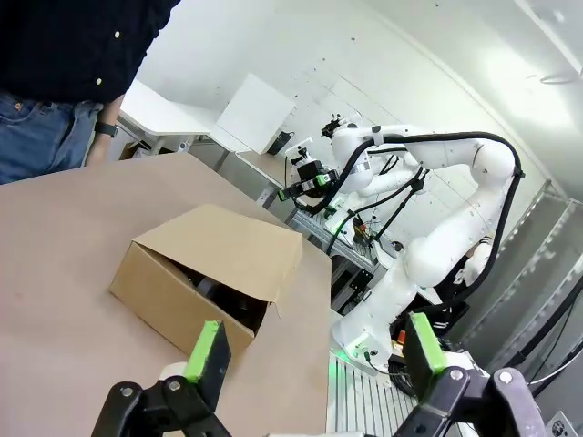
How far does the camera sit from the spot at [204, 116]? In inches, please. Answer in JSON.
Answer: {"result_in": 90.9}
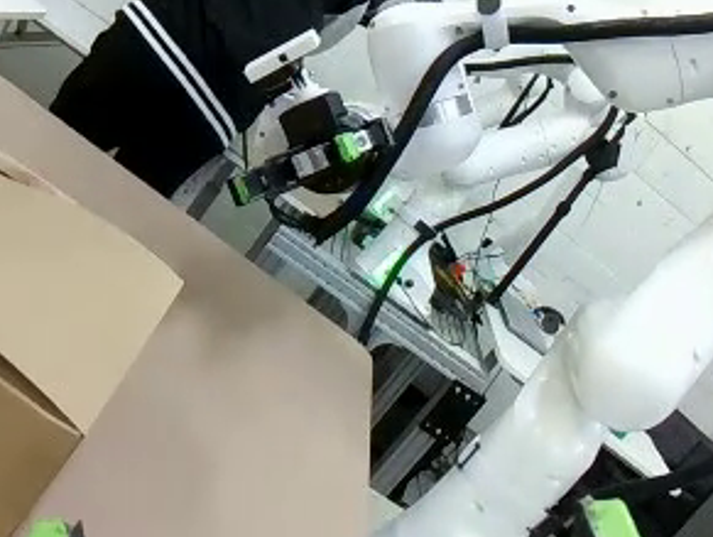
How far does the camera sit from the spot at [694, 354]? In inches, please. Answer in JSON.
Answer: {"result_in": 30.9}
